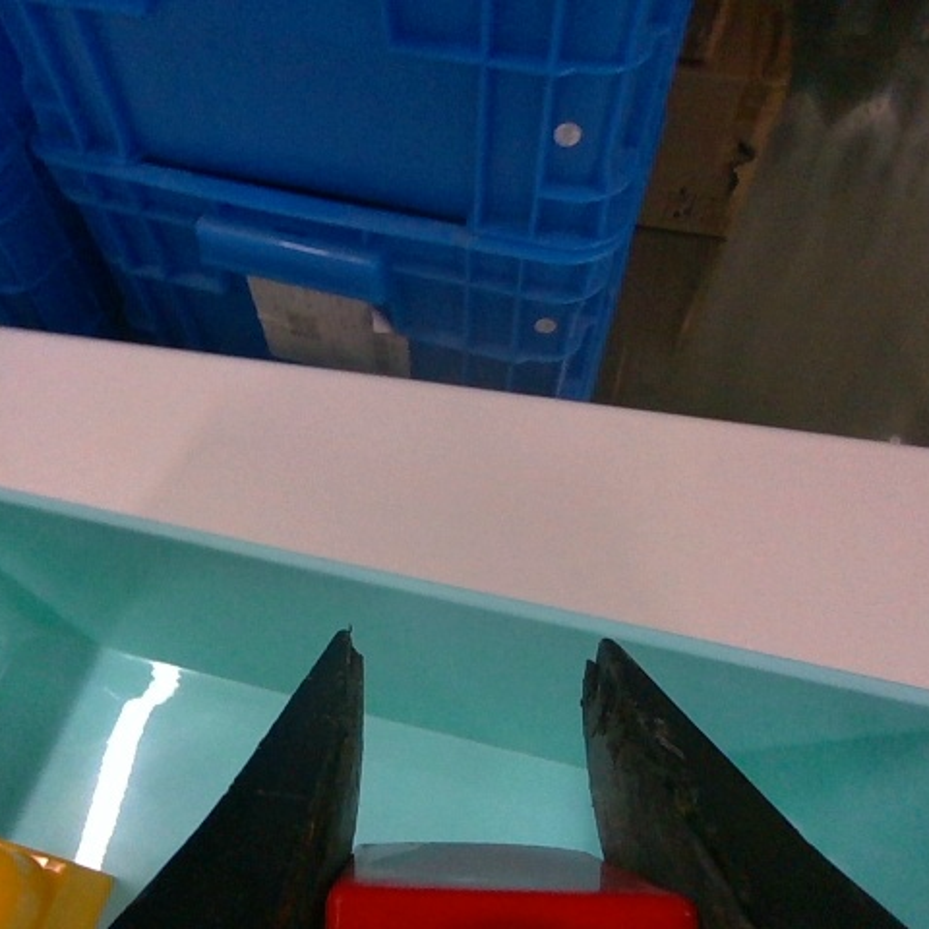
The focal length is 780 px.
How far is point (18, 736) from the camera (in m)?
0.28
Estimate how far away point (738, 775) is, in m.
0.07
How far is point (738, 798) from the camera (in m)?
0.07
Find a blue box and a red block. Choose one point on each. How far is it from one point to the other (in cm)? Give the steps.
Blue box: at (353, 573), depth ≈ 19.8 cm
Red block: at (515, 900), depth ≈ 6.7 cm
Gap in the image plane ≈ 2.6 cm
Depth gap = 19.8 - 6.7 = 13.1 cm
Distance = √(gap in the image plane² + depth gap²) = √(2.6² + 13.1²) = 13.4 cm
